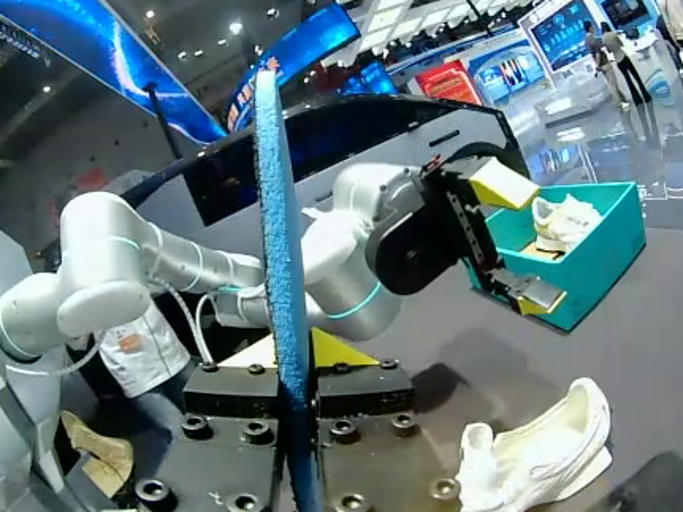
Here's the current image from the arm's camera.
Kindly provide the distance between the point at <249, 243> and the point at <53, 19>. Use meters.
~4.886 m
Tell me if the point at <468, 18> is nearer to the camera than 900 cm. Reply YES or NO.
YES
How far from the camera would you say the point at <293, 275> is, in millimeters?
~91 mm
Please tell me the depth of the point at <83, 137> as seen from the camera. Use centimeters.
~474.5 cm
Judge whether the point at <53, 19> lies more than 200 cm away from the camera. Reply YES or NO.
YES
